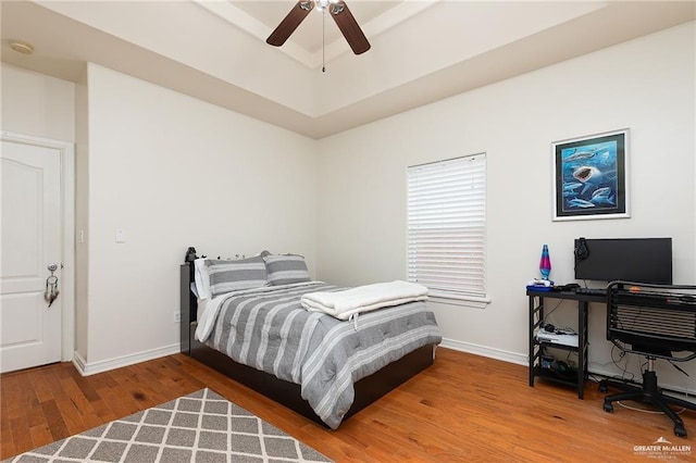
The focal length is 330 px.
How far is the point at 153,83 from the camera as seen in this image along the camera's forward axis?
11.2 ft

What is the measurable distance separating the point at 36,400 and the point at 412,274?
11.6 ft

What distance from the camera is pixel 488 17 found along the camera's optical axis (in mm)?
2729

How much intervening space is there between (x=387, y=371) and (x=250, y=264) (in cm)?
184

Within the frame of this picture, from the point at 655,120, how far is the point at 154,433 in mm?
4214

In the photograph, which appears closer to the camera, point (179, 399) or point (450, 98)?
point (179, 399)

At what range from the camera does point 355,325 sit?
2.28m

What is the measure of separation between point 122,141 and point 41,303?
68.2 inches

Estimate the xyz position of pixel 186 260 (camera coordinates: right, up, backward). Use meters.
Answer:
(-1.77, -0.32, -3.61)

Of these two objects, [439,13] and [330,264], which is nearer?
[439,13]

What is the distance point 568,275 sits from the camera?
116 inches

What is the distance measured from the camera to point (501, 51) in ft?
9.32

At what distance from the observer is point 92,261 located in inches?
118

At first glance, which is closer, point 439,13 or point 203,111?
point 439,13

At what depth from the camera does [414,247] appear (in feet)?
13.1

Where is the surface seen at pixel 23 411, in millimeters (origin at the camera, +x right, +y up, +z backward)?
(-2251, -1248, -2289)

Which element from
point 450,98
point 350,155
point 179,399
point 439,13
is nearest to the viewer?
point 179,399

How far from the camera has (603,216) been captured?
276 cm

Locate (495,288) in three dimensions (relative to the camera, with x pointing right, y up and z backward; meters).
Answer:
(1.50, -0.58, -3.36)

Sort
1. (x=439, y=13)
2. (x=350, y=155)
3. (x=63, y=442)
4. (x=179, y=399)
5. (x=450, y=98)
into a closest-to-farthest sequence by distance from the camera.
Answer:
(x=63, y=442), (x=179, y=399), (x=439, y=13), (x=450, y=98), (x=350, y=155)

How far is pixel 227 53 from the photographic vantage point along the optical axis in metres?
3.28

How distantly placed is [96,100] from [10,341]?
7.60 feet

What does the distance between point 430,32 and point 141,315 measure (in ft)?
12.8
